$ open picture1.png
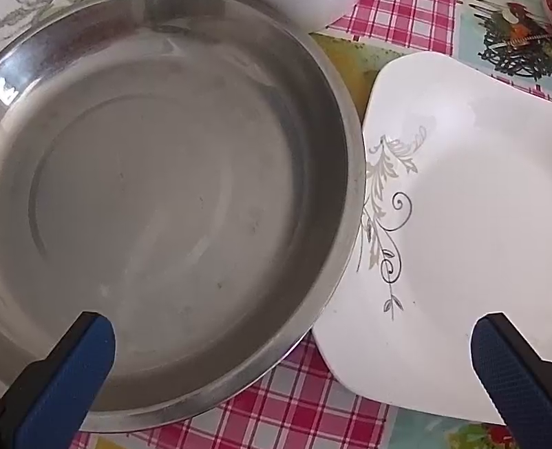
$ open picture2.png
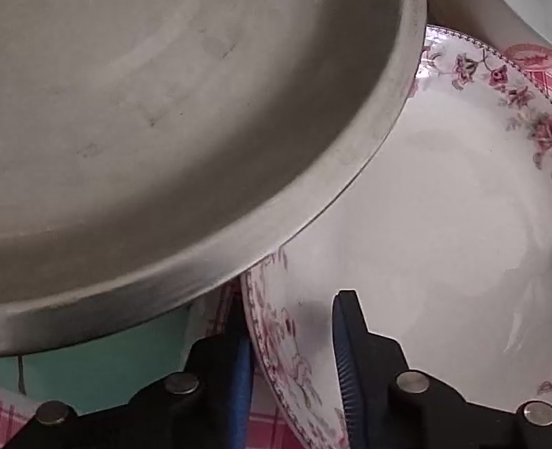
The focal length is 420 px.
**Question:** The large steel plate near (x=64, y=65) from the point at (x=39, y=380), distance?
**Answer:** 90 millimeters

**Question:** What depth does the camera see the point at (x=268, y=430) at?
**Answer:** 123 millimeters

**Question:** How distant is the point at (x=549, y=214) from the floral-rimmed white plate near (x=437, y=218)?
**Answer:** 71 millimeters

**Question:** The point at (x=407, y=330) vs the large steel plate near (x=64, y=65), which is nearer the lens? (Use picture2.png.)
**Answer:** the large steel plate near (x=64, y=65)

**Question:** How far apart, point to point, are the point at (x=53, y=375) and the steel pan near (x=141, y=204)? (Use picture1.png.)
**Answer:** 133 millimeters

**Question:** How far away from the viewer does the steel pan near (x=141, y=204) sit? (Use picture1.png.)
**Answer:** 202 millimeters

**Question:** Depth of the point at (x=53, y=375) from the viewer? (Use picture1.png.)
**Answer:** 77 millimeters

